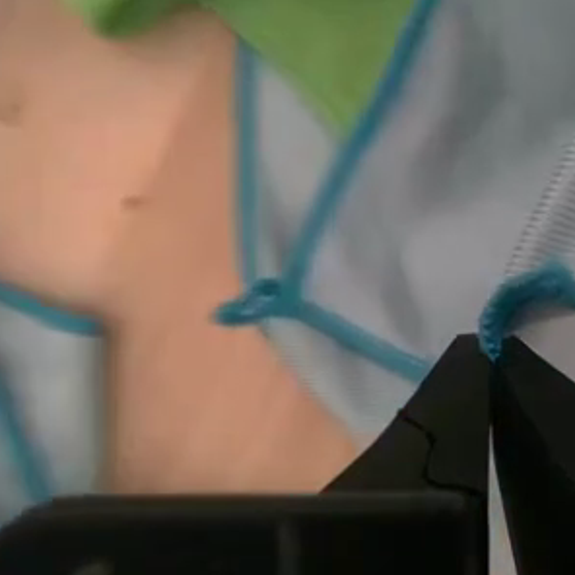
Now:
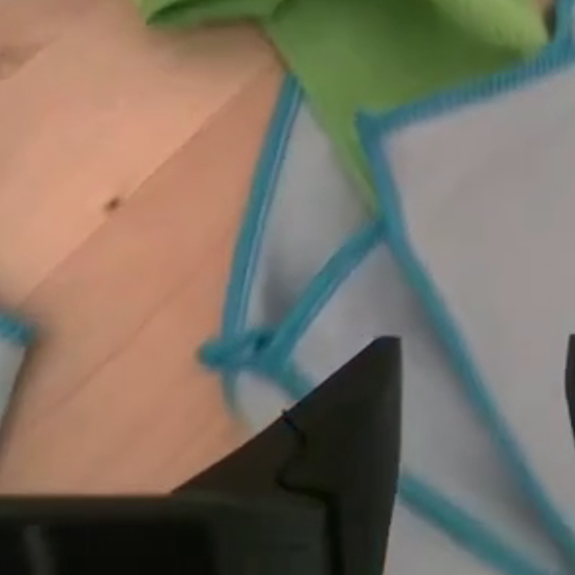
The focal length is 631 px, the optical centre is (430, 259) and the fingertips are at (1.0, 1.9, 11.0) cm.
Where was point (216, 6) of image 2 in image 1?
out of view
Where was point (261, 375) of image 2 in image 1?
[285, 316]
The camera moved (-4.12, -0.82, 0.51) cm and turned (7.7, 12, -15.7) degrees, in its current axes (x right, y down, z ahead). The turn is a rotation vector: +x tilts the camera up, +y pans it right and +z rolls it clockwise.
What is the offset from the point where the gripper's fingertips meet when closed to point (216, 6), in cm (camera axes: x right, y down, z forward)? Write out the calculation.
In image 1: out of view, so can't triangulate
Depth by eye ≈ 17.6 cm
Right of the camera = (x - centre x) × depth / focal length = (216 - 430) × 17.6 / 631 = -6.0 cm
Down from the camera = (y - centre y) × depth / focal length = (6 - 259) × 17.6 / 631 = -7.1 cm
Offset = (right, down, depth) - fingertips = (-6.0, -7.1, 17.6) - (1.0, 1.9, 11.0) = (-7.0, -9.0, 6.6) cm
Between the fingers? no
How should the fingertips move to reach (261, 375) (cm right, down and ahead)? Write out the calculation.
In image 1: (285, 316)
Lens distortion: small
Without the rotation = (285, 316) rotated by (-7.7, -12, 15.7) degrees = (110, 345)
Disparity in x = 110 - 261 = -151 px
Pixels from centre = 110 - 430 = -320 px
Depth = (focal length × move right - pixels from centre × move ahead) / disparity = (631 × (-4.12) - (-320) × 0.51) / (-151) = (-2599.72 - (-163.2)) / (-151) = -2436.52 / (-151) = 16.1 cm
Right of the camera = (x - centre x) × depth / focal length = (261 - 430) × 16.1 / 631 = -4.3 cm
Down from the camera = (y - centre y) × depth / focal length = (375 - 259) × 16.1 / 631 = 3.0 cm
Offset = (right, down, depth) - fingertips = (-4.3, 3.0, 16.1) - (1.0, 1.9, 11.0) = (-5.3, 1.1, 5.1) cm
Between the fingers? no
